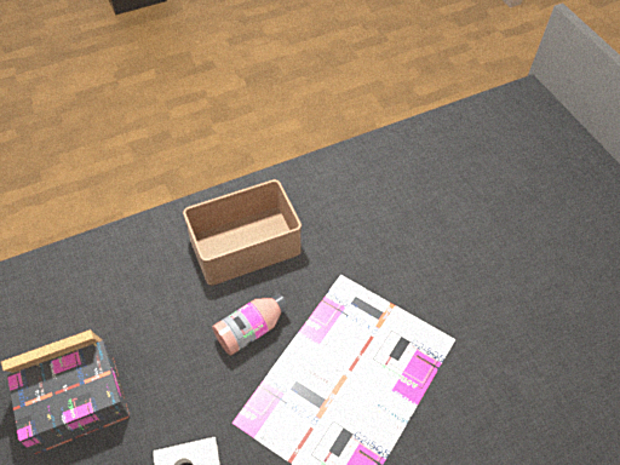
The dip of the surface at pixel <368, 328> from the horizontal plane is 0°.
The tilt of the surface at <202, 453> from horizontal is 0°.
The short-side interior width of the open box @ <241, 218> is 0.104 meters.
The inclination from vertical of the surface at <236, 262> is 0°.
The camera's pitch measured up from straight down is 34°.
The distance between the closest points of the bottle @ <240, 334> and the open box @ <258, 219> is 0.068 meters.
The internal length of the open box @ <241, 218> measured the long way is 0.161 meters.
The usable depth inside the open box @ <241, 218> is 0.074 meters.
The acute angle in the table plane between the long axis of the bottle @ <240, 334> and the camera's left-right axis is 36°.
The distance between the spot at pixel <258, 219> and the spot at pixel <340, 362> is 0.298 meters.
